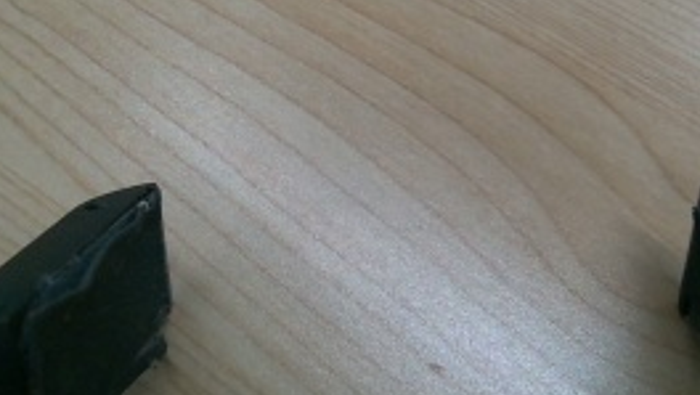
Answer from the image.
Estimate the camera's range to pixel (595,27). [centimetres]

Approximately 12.5 centimetres.

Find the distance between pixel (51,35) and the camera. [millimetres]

The depth is 130 millimetres.

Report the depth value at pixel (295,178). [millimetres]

Depth: 112 millimetres.

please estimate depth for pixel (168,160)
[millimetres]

115 millimetres or so.

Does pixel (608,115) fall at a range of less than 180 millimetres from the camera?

yes

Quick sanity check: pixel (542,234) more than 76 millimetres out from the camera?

yes

